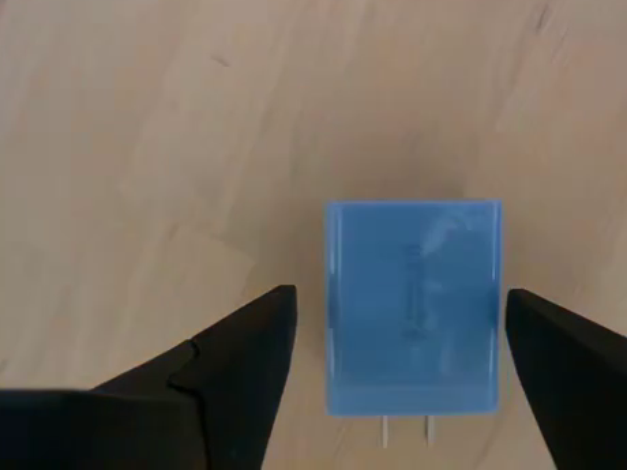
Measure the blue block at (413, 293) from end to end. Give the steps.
Real size ≈ 5.3 cm
Edge pixels: (413, 200), (413, 414)
Apparent size = 414 − 200 = 214 px
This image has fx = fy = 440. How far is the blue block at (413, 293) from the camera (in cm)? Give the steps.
Distance from the camera = focal length × real size / apparent size = 440 × 5.3 / 214 = 10.9 cm
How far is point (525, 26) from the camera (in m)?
0.129
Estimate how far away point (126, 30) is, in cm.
12.3
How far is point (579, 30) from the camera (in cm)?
13.0
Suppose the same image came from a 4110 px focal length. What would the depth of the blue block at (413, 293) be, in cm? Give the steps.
Distance from the camera = focal length × real size / apparent size = 4110 × 5.3 / 214 = 101.8 cm
